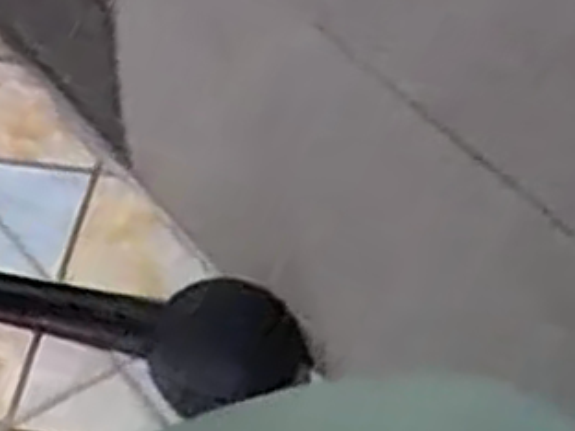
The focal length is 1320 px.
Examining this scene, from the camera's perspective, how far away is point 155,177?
871 mm

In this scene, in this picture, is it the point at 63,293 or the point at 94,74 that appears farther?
the point at 94,74

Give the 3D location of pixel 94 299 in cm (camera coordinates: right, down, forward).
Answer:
(-11.5, 5.0, 78.4)

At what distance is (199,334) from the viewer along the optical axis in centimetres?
76.1

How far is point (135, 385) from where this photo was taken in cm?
76.9

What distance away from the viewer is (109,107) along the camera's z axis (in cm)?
89.1

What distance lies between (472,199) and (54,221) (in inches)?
13.59

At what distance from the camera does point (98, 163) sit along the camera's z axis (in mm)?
898

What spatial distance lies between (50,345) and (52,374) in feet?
0.059

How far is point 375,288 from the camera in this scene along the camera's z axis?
26.39 inches

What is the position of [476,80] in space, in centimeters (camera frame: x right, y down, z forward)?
(7.8, -5.6, 56.4)

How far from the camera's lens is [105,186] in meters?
0.883

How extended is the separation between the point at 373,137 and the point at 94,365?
9.59 inches

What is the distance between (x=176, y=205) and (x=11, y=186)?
114mm

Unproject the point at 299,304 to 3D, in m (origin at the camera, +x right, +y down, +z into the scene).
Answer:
(0.006, 0.049, 0.727)

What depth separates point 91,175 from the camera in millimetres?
889

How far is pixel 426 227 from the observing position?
0.630m

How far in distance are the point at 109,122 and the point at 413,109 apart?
0.338 m

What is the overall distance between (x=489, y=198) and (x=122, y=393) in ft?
0.918
